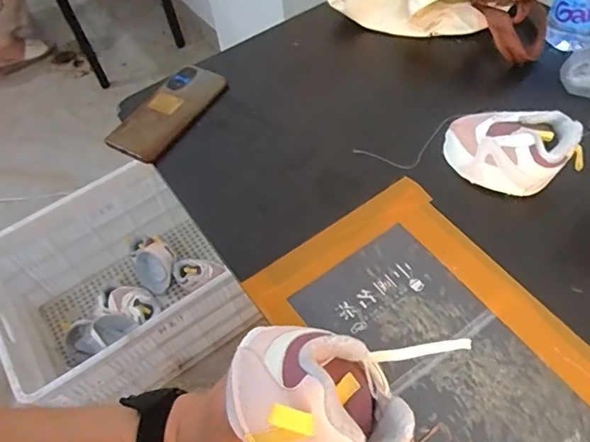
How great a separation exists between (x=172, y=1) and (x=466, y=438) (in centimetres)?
184.0

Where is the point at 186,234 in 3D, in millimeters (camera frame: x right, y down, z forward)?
(-321, 41, 1428)

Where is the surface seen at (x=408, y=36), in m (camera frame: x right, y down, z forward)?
(0.161, -0.262, 0.685)

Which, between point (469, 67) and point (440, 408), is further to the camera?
point (469, 67)

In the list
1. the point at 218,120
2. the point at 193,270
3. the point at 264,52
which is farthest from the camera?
the point at 193,270

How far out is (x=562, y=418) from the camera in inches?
15.16

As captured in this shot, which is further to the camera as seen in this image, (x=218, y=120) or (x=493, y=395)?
(x=218, y=120)

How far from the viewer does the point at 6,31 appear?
189.3 cm

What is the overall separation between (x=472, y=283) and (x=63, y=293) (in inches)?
47.25

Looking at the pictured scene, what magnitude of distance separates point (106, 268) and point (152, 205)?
231 millimetres

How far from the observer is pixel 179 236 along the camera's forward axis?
1413 mm

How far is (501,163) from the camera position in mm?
502

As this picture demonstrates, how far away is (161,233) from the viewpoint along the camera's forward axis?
4.497 ft

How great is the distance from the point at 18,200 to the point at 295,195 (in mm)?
1361

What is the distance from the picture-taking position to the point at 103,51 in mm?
1966

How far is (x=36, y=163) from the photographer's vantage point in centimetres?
163.6

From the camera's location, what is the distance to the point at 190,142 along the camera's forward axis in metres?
0.588

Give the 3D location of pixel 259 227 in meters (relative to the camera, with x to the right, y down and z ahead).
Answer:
(-0.037, 0.006, 0.511)

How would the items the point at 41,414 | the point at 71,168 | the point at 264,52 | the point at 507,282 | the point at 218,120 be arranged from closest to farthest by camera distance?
the point at 41,414 < the point at 507,282 < the point at 218,120 < the point at 264,52 < the point at 71,168

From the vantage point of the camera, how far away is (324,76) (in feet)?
2.141

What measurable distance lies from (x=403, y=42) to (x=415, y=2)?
2.99 inches

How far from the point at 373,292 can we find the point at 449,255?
8.7cm
